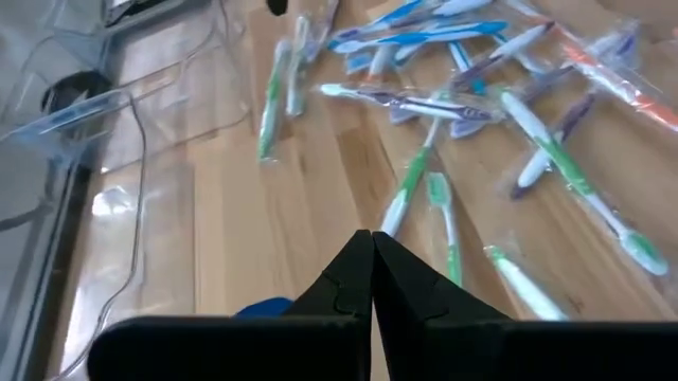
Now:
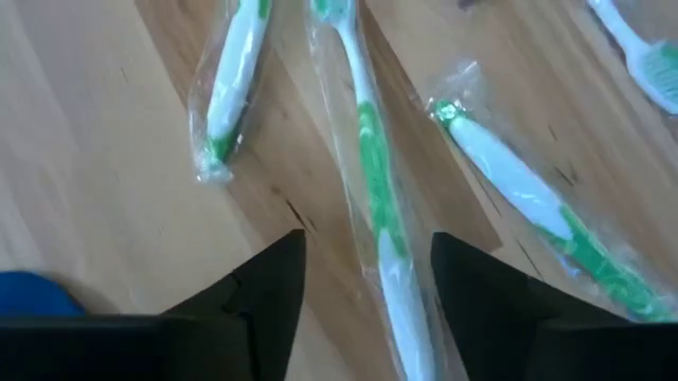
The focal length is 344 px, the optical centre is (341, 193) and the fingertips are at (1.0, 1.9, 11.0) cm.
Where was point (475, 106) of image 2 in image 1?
[514, 253]
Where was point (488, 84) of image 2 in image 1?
[524, 242]
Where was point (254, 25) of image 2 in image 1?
[402, 205]
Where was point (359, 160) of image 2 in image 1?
[445, 273]
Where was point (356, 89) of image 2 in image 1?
[448, 238]
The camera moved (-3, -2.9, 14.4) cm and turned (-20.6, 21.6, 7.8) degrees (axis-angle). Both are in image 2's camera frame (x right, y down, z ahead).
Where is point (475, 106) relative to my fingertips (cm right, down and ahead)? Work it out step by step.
Same point in image 1: (514, 253)
Lens distortion: small
Without the rotation = (514, 253) rotated by (20.6, -21.6, -7.8) degrees = (370, 114)
Parallax in x = 370 − 475 = -105 px
Pixels from centre = 370 − 341 = 29 px
Depth = (focal length × move right − pixels from centre × move ahead) ÷ parallax = (344 × (-3) − 29 × 14.4) ÷ (-105) = (-1032 − 417.6) ÷ (-105) = -1449.6 ÷ (-105) = 13.8 cm
Right of the camera = (x − centre x) × depth ÷ focal length = (475 − 341) × 13.8 ÷ 344 = 5.4 cm
Down from the camera = (y − centre y) × depth ÷ focal length = (106 − 193) × 13.8 ÷ 344 = -3.5 cm
Offset = (right, down, depth) − fingertips = (5.4, -3.5, 13.8) − (1.0, 1.9, 11.0) = (4.4, -5.4, 2.8) cm
Is that point where the fingertips would close? no
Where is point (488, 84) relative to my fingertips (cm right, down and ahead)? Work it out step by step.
Same point in image 1: (524, 242)
Lens distortion: small
Without the rotation = (524, 242) rotated by (20.6, -21.6, -7.8) degrees = (377, 102)
Parallax in x = 377 − 488 = -111 px
Pixels from centre = 377 − 341 = 36 px
Depth = (focal length × move right − pixels from centre × move ahead) ÷ parallax = (344 × (-3) − 36 × 14.4) ÷ (-111) = (-1032 − 518.4) ÷ (-111) = -1550.4 ÷ (-111) = 14.0 cm
Right of the camera = (x − centre x) × depth ÷ focal length = (488 − 341) × 14.0 ÷ 344 = 6.0 cm
Down from the camera = (y − centre y) × depth ÷ focal length = (84 − 193) × 14.0 ÷ 344 = -4.4 cm
Offset = (right, down, depth) − fingertips = (6.0, -4.4, 14.0) − (1.0, 1.9, 11.0) = (5.0, -6.3, 3.0) cm
Is that point where the fingertips would close? no
